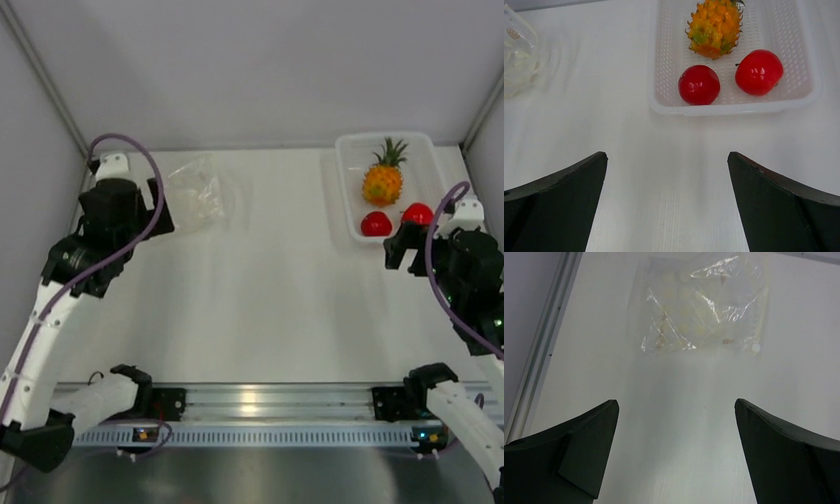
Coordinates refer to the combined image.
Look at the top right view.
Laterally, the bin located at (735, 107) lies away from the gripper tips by 9.9 cm to the right.
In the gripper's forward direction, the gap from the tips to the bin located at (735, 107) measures 13.8 cm.
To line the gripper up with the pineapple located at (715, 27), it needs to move 8.1 cm to the right.
